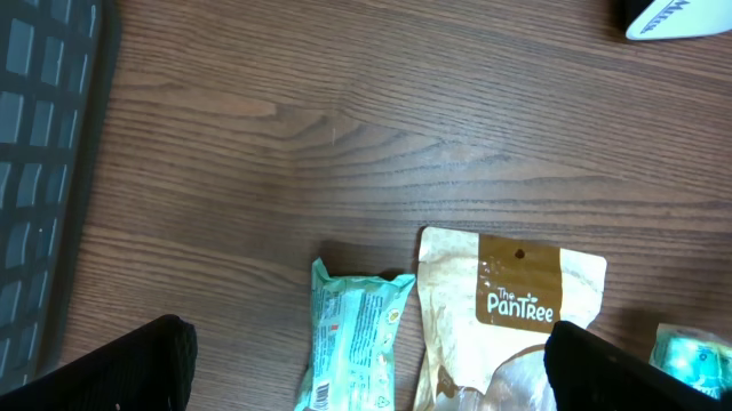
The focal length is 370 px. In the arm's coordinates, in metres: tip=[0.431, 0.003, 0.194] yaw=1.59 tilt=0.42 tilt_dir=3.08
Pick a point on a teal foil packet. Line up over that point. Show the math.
Teal foil packet: pixel (692, 354)
Spot straight below the gripper: (357, 239)
Error right in the picture ≈ 0.225 m
Error up in the picture ≈ -0.069 m
Picture right, in the arm's axes = (cos(yaw), sin(yaw)) = (cos(1.59), sin(1.59)) = (-0.019, 1.000)
Picture up, in the arm's axes = (-sin(yaw), cos(yaw)) = (-1.000, -0.019)
Move = error right × picture right + error up × picture up = 0.225 × (-0.019, 1.000) + (-0.069) × (-1.000, -0.019) = (0.065, 0.226) m
Goal = tip + move = (0.431, 0.003) + (0.065, 0.226) = (0.496, 0.229) m
Distance to move = √(0.065² + 0.226²) = 0.235 m
Lined up to begin with (within 0.02 m)? 0.235 ≥ 0.02, so no
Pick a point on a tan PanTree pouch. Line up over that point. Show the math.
Tan PanTree pouch: pixel (501, 285)
Spot straight below the gripper: (357, 239)
Error right in the picture ≈ 0.106 m
Error up in the picture ≈ -0.031 m
Picture right, in the arm's axes = (cos(yaw), sin(yaw)) = (cos(1.59), sin(1.59)) = (-0.019, 1.000)
Picture up, in the arm's axes = (-sin(yaw), cos(yaw)) = (-1.000, -0.019)
Move = error right × picture right + error up × picture up = 0.106 × (-0.019, 1.000) + (-0.031) × (-1.000, -0.019) = (0.029, 0.107) m
Goal = tip + move = (0.431, 0.003) + (0.029, 0.107) = (0.460, 0.110) m
Distance to move = √(0.029² + 0.107²) = 0.111 m
Lined up to begin with (within 0.02 m)? 0.111 ≥ 0.02, so no
